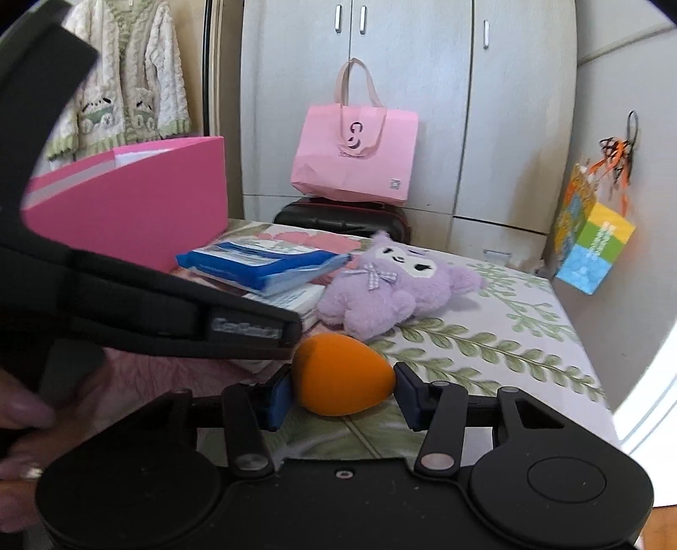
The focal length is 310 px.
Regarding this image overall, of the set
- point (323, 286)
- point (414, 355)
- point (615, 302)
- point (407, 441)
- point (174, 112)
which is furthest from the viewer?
point (174, 112)

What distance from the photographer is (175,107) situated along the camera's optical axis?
828 mm

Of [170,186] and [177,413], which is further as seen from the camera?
[170,186]

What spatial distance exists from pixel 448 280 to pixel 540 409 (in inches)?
5.77

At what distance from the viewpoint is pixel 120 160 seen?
323 millimetres

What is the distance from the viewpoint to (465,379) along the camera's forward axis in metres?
0.173

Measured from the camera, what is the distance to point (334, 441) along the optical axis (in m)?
0.138

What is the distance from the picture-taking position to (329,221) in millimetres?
784

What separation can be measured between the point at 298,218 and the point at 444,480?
0.803 m

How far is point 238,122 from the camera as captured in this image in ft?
3.098

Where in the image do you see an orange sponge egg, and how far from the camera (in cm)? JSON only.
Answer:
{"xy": [342, 375], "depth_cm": 12.2}

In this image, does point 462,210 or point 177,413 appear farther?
point 462,210

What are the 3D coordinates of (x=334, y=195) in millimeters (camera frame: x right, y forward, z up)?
(-27, 815, 274)

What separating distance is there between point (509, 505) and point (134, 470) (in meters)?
0.070

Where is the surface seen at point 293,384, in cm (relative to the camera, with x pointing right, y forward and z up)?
(-2.2, 12.9, -3.7)

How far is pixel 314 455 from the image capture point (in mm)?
131

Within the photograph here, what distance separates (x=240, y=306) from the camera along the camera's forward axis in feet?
0.276

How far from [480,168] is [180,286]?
95.8cm
